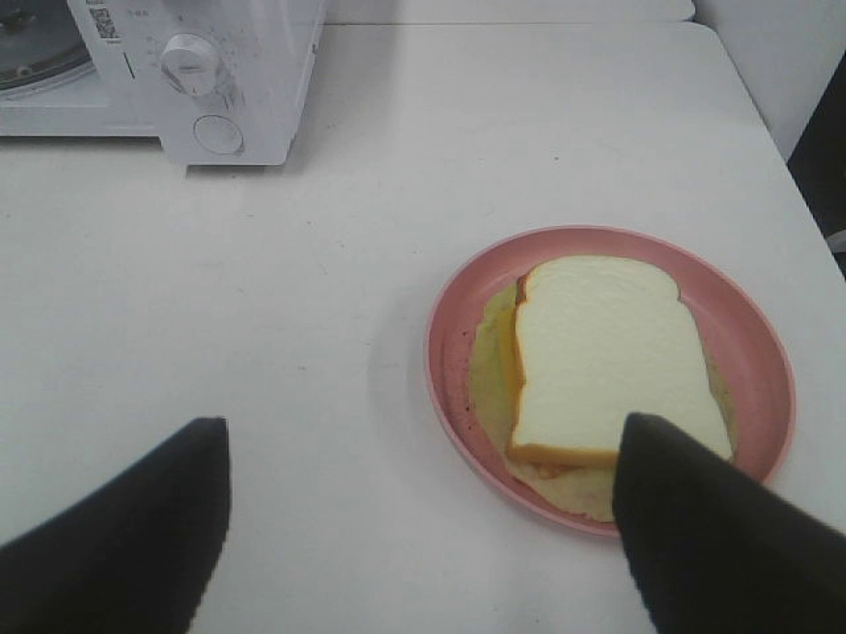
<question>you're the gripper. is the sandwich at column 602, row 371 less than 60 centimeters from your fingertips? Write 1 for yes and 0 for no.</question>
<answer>1</answer>
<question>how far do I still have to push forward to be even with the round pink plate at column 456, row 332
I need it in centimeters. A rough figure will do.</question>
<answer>28 centimeters</answer>
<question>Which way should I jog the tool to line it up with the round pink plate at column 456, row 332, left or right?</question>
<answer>Right</answer>
